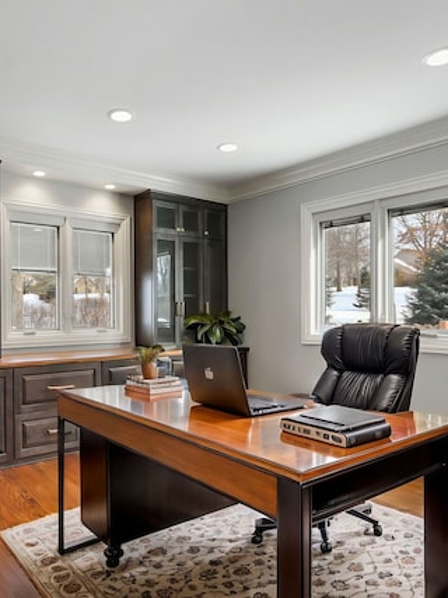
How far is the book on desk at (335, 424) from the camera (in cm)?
152.7
